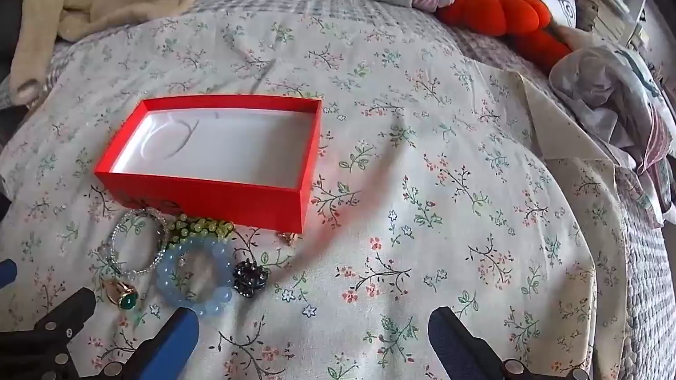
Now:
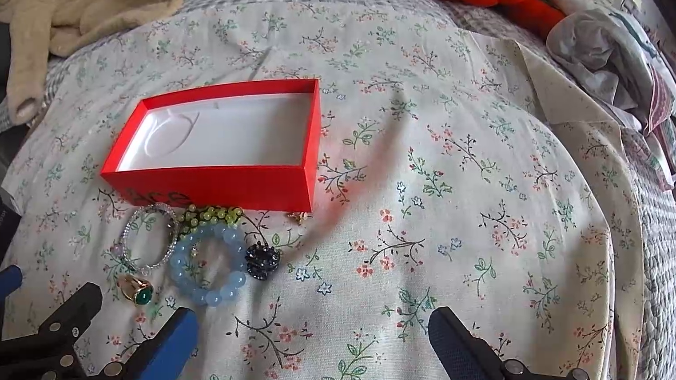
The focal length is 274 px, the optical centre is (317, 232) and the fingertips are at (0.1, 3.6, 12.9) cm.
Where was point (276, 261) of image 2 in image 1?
[263, 280]
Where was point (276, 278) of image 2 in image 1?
[262, 297]
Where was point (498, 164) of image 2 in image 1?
[490, 198]
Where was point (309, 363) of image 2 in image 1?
out of view
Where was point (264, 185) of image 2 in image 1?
[258, 204]
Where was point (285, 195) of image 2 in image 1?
[277, 215]
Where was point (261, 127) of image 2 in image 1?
[259, 142]
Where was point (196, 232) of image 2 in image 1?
[186, 243]
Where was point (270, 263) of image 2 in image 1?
[257, 282]
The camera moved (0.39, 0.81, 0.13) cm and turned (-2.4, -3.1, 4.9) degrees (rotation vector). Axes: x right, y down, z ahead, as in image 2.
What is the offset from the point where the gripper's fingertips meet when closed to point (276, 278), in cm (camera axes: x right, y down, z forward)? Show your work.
Same point in image 1: (262, 297)
Lens distortion: too large to triangulate
Depth ≈ 18.8 cm
Right of the camera = (x - centre x) × depth / focal length = (276 - 317) × 18.8 / 274 = -2.8 cm
Down from the camera = (y - centre y) × depth / focal length = (278 - 232) × 18.8 / 274 = 3.2 cm
Offset = (right, down, depth) - fingertips = (-2.8, 3.2, 18.8) - (0.1, 3.6, 12.9) = (-2.9, -0.4, 5.9) cm
If I closed now, would that point be between the fingertips? no
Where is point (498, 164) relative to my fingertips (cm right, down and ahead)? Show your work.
Same point in image 1: (490, 198)
Lens distortion: too large to triangulate
Depth ≈ 23.2 cm
Right of the camera ≈ 18.8 cm
Down from the camera ≈ -7.0 cm
Offset = (right, down, depth) - fingertips = (18.8, -7.0, 23.2) - (0.1, 3.6, 12.9) = (18.7, -10.6, 10.3) cm
If I closed now, would that point be between the fingertips? no
